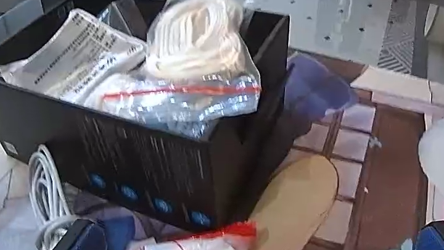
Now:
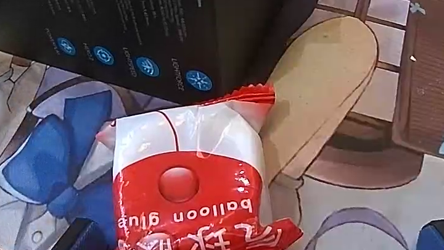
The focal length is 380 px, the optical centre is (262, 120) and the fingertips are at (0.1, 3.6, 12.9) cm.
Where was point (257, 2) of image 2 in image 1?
[243, 158]
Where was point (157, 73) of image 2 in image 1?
[170, 210]
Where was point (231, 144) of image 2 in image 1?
out of view
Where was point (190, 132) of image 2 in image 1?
out of view
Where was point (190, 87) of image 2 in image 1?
[194, 222]
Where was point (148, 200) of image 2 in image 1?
out of view
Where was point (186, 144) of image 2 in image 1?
out of view
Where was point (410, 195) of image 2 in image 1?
out of view
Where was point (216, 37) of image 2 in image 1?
[213, 192]
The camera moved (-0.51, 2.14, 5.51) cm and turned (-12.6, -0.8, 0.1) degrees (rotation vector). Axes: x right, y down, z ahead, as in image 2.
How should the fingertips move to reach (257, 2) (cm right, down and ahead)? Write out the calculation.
Match in image 1: (243, 158)
Lens distortion: small
Without the rotation = (243, 158) rotated by (12.6, 0.8, -0.1) degrees = (248, 74)
Parallax in y = 74 − 2 = 72 px
Pixels from centre = 74 − 120 = -46 px
Depth = (focal length × move down − pixels from centre × move ahead) / parallax = (380 × 2.14 − (-46) × 5.51) / 72 = (813.2 − (-253.46)) / 72 = 1066.66 / 72 = 14.8 cm
Right of the camera ≈ -0.2 cm
Down from the camera ≈ -4.8 cm
Offset = (right, down, depth) − fingertips = (-0.2, -4.8, 14.8) − (0.1, 3.6, 12.9) = (-0.3, -8.4, 1.9) cm
If I closed now, would that point be between the fingertips? no
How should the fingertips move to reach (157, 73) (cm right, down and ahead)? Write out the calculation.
Match in image 1: (170, 210)
Lens distortion: too large to triangulate
Depth by eye ≈ 13.5 cm
Right of the camera = (x − centre x) × depth / focal length = (157 − 262) × 13.5 / 380 = -3.7 cm
Down from the camera = (y − centre y) × depth / focal length = (73 − 120) × 13.5 / 380 = -1.7 cm
Offset = (right, down, depth) − fingertips = (-3.7, -1.7, 13.5) − (0.1, 3.6, 12.9) = (-3.8, -5.3, 0.6) cm
If I closed now, would that point be between the fingertips? no
